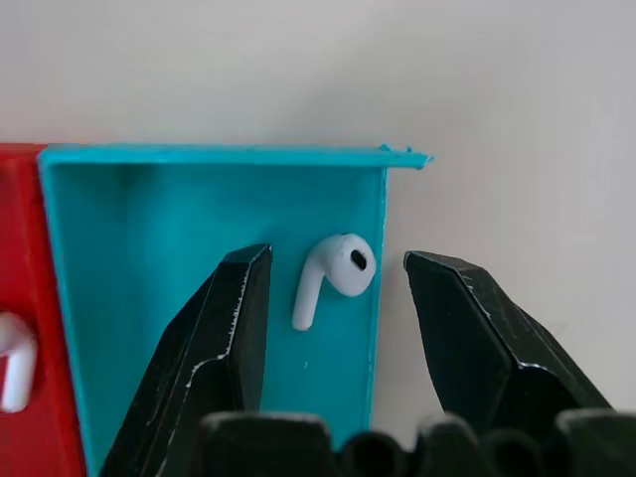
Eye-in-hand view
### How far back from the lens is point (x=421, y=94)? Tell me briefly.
In camera coordinates, point (x=421, y=94) has a depth of 10.0 centimeters.

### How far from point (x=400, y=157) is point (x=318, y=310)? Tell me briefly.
The vector from point (x=318, y=310) to point (x=400, y=157) has a length of 4.9 centimeters.

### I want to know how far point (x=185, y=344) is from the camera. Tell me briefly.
Along the camera's viewing axis, point (x=185, y=344) is 6.5 centimeters out.

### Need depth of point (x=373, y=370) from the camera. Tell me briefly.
Measured from the camera, point (x=373, y=370) is 10.9 centimeters away.

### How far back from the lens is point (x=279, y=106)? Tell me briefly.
The depth of point (x=279, y=106) is 9.7 centimeters.

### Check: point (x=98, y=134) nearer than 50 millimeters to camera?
no

